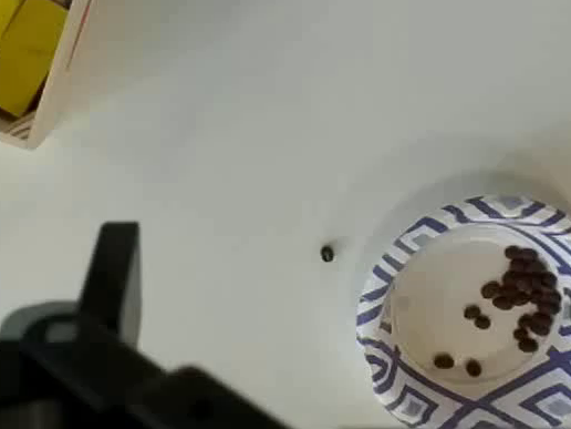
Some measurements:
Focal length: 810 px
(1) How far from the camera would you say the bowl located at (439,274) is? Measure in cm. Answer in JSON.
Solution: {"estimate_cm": 50.4}
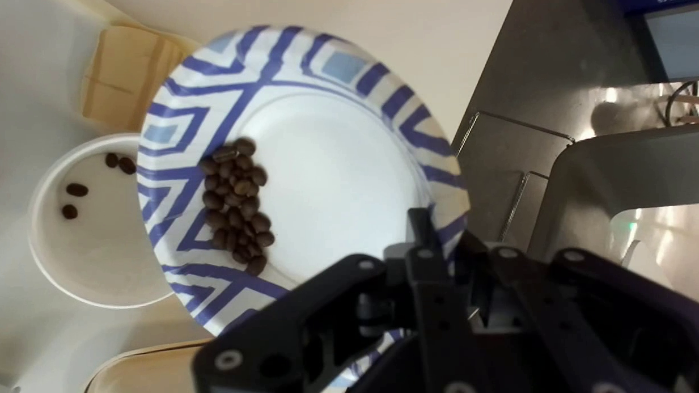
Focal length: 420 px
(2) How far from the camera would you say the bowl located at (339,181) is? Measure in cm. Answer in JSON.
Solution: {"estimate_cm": 20.3}
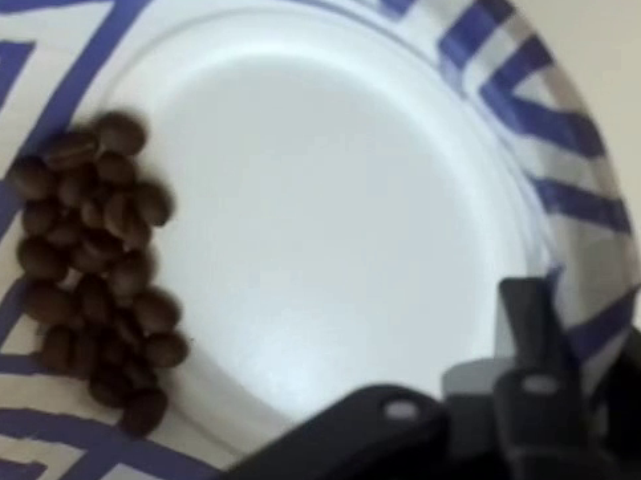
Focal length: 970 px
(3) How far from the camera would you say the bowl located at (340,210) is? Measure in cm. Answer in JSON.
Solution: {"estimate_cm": 20.7}
